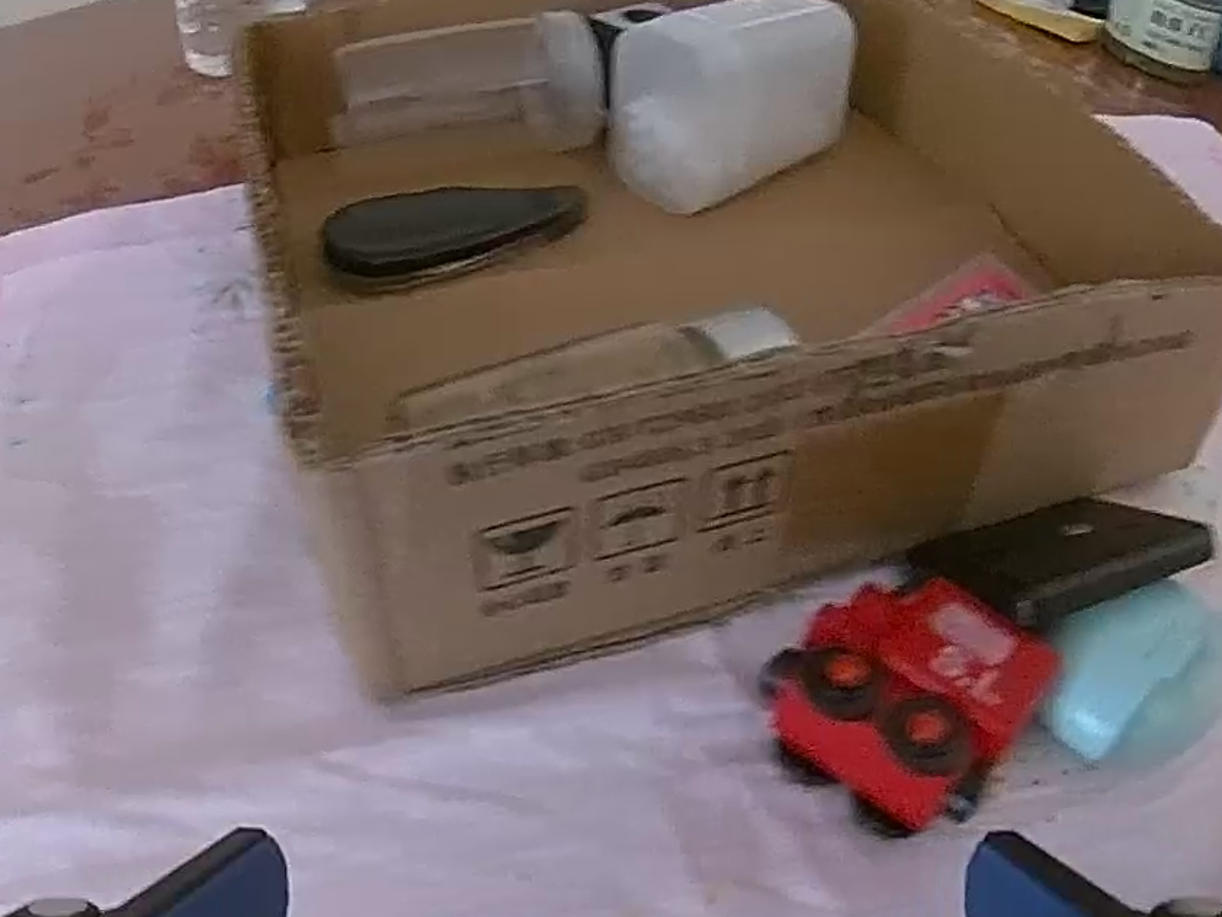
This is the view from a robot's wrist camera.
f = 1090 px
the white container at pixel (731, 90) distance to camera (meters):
0.318
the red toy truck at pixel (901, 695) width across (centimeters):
4.9
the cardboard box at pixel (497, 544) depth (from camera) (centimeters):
20.9
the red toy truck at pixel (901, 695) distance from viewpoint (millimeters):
218
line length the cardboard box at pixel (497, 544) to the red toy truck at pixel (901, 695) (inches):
3.5
